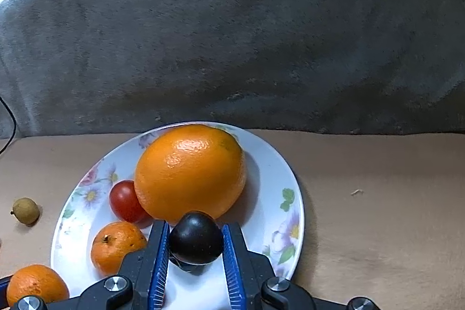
> ok so the dark round fruit at pixel 194,242 and the floral plate, which one is further away from the camera in this shot
a. the floral plate b. the dark round fruit
a
> How wide should I open the fingers to get around the dark round fruit at pixel 194,242?
a. 22mm b. 124mm c. 70mm d. 39mm
a
> Need depth of the red tomato from the camera.
a. 204mm b. 378mm c. 110mm d. 59mm
a
